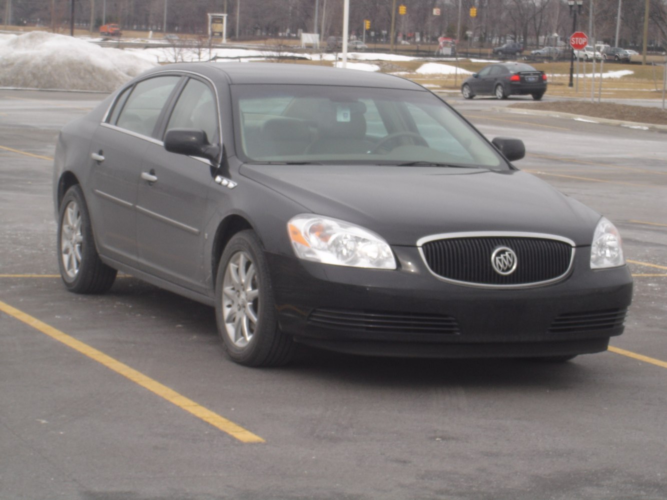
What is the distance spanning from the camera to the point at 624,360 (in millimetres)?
6566

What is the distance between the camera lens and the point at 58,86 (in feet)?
144

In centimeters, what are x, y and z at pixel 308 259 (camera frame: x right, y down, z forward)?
(-12, 4, 554)

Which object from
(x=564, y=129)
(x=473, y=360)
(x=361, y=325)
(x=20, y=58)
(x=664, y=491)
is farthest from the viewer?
(x=20, y=58)

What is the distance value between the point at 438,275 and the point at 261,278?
0.88 meters

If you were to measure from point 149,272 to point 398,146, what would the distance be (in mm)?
1670

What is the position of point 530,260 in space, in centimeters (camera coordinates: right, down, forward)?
(94, 5, 563)

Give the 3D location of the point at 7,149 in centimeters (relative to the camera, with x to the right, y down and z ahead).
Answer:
(-552, -171, 1994)

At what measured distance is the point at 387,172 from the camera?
6.44 m

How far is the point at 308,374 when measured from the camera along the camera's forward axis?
234 inches

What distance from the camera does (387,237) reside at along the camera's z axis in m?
5.51

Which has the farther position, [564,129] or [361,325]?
[564,129]

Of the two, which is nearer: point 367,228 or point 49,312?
point 367,228

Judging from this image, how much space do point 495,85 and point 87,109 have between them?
2095 cm

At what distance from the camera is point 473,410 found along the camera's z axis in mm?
5332

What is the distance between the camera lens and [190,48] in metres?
64.1

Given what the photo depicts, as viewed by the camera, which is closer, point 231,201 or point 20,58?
point 231,201

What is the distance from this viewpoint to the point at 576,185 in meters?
17.5

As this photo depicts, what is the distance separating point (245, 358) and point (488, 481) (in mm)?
1974

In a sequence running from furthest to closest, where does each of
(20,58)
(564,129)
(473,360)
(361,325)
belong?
(20,58) > (564,129) > (473,360) > (361,325)

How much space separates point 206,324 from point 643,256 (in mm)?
4904

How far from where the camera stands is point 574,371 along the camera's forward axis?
631 cm

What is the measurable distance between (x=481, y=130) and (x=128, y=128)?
21221mm
